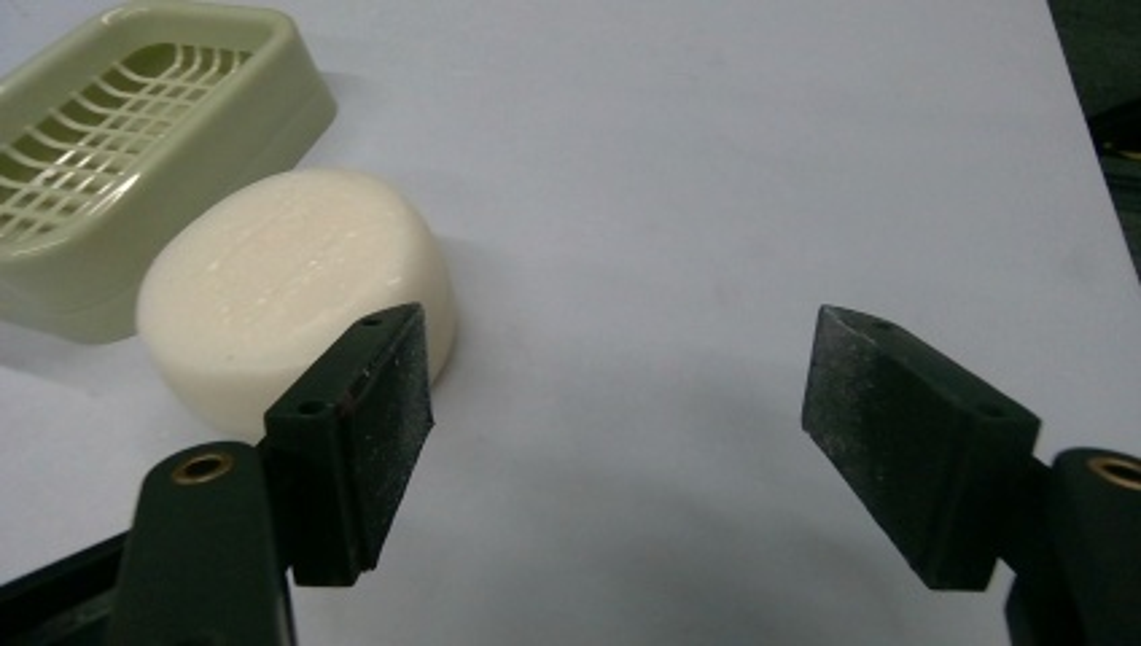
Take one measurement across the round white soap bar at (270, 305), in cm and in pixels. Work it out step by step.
Actual size ~ 6.0 cm
Edge pixels: (150, 349), (434, 247)
Apparent size = sqrt((434 - 150)**2 + (349 - 247)**2) = 302 px
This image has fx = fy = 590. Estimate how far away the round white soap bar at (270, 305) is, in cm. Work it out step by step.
Distance = focal length * actual size / apparent size = 590 * 6.0 / 302 = 11.7 cm
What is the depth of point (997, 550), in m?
0.070
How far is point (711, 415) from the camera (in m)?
0.139
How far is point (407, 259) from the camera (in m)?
0.124
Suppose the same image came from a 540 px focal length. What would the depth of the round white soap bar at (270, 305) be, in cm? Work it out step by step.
Distance = focal length * actual size / apparent size = 540 * 6.0 / 302 = 10.7 cm
